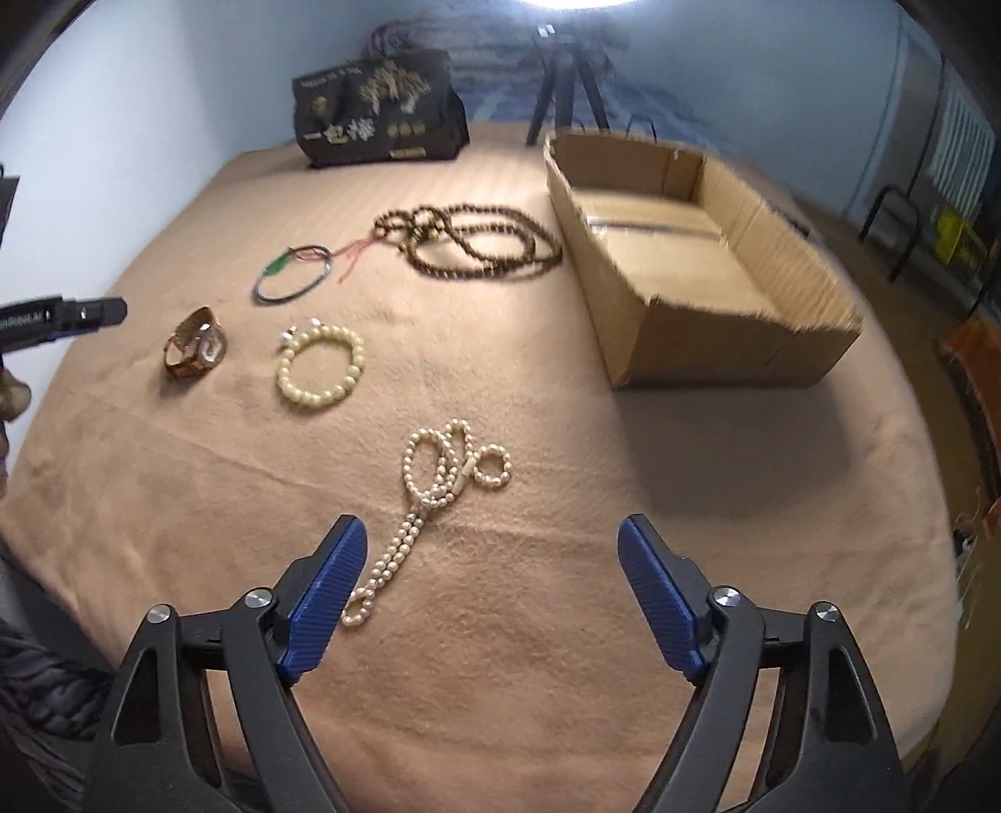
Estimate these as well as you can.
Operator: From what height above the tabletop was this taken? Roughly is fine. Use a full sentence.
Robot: The camera is 0.16 metres above the tabletop.
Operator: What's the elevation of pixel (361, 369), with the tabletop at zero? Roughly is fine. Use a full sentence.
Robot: Measured up from the tabletop, pixel (361, 369) is at 0.00 metres.
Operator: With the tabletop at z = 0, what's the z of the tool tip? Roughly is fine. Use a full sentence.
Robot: The tool tip's height over the tabletop is 0.04 metres.
